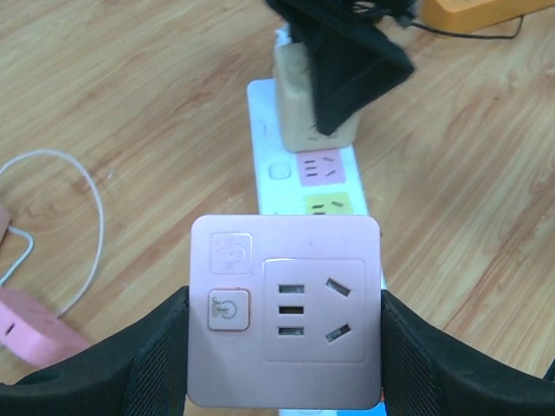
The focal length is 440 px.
Operator: teleop here, will the socket @ (x=285, y=296) fit between the pads at 3 cm open? (Y/N)
Robot: N.
Operator: Report the depth value at the pink square plug @ (x=19, y=321).
Robot: 24.8 cm.
Operator: how far is it the socket @ (x=285, y=296) to the pink square plug @ (x=19, y=321)
Robot: 19.7 cm.
